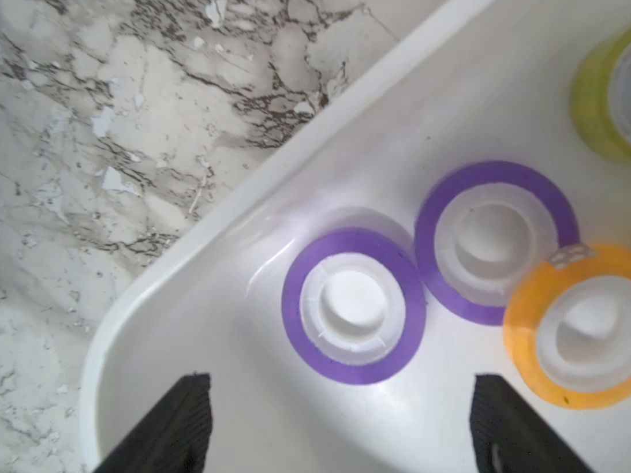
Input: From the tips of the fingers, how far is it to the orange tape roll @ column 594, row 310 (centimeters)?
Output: 9.5cm
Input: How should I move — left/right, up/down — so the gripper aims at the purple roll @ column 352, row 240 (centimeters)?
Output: right 0.7cm and up 0.7cm
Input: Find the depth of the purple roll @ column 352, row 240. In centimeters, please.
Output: 14.1cm
